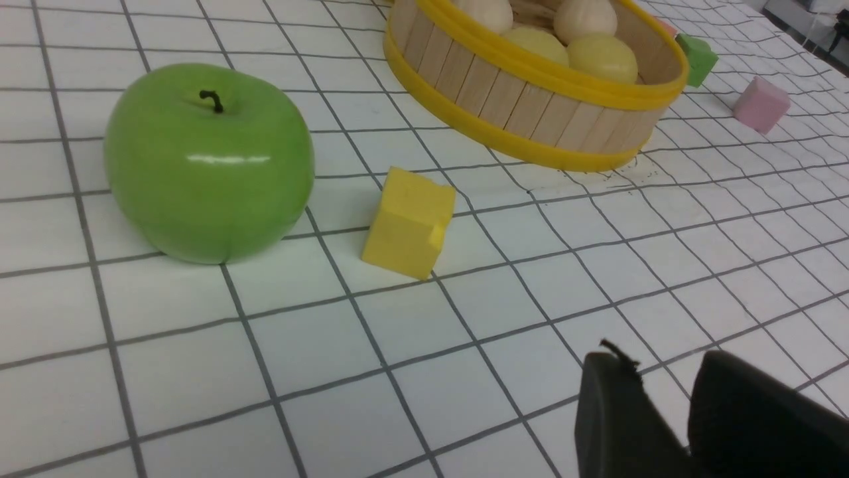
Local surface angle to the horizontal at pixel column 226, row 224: 87 deg
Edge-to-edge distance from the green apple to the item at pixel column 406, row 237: 1.3 inches
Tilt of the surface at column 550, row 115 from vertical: 3 deg
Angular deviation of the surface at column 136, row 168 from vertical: 20 deg
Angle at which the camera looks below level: 41 deg
